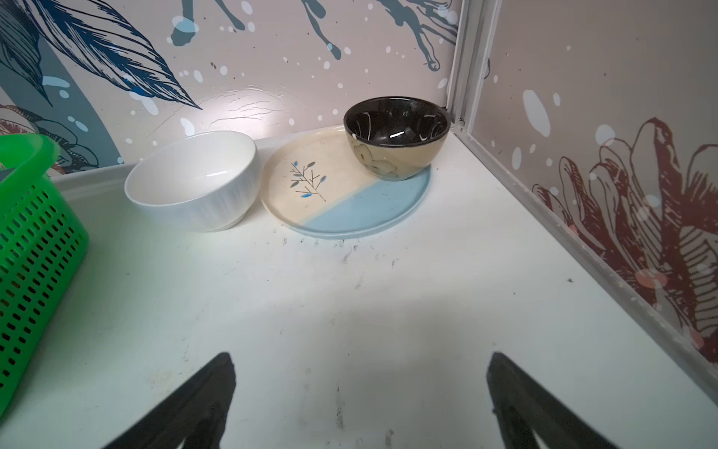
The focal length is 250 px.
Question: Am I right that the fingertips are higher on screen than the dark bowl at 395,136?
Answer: no

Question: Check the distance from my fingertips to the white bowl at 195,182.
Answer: 29.5 cm

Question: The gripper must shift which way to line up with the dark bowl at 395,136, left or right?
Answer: right

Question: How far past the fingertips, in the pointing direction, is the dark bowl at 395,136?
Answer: 26.8 cm

